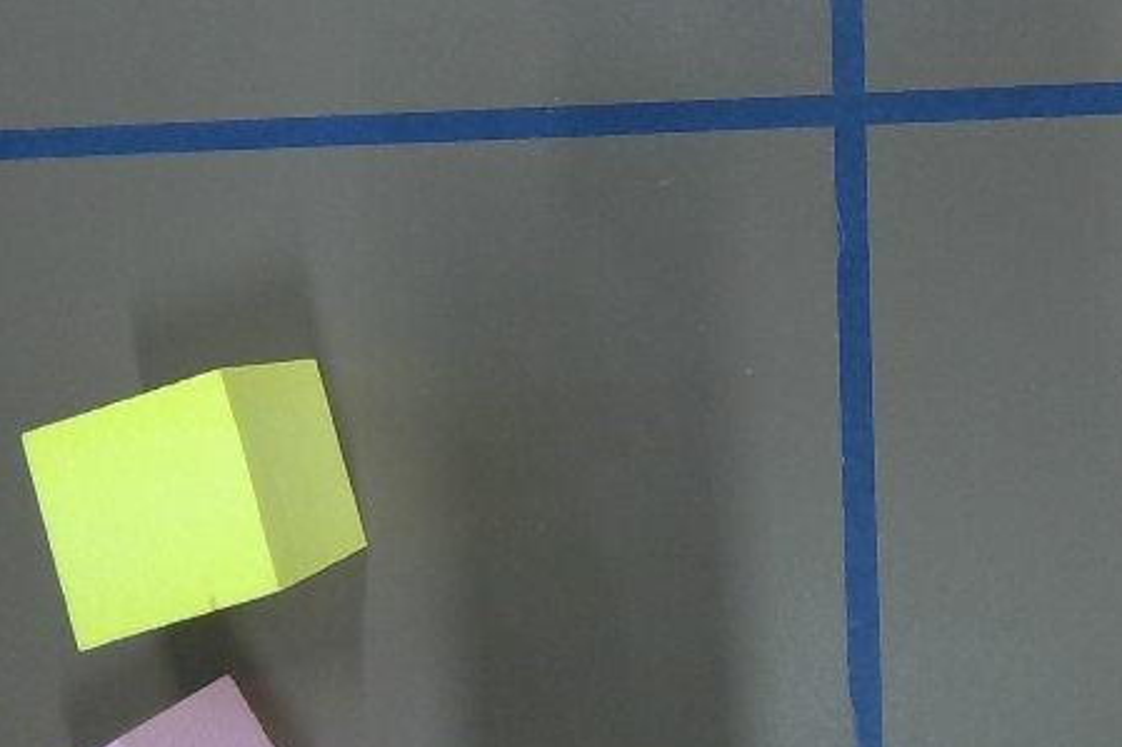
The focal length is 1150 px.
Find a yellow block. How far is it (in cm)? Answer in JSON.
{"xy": [196, 495], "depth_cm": 31.3}
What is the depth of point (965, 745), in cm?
34.9
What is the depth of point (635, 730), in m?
0.36
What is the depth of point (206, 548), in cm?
31.2
